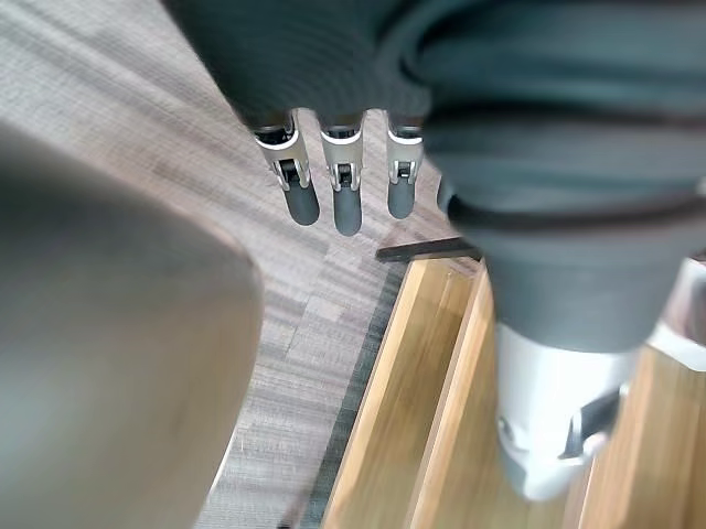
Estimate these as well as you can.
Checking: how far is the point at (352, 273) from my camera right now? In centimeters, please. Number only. 64.9
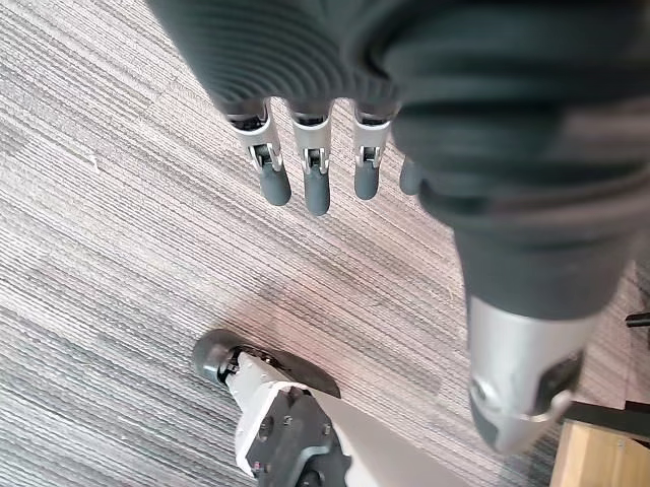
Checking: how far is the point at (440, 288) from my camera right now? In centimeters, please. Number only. 47.4
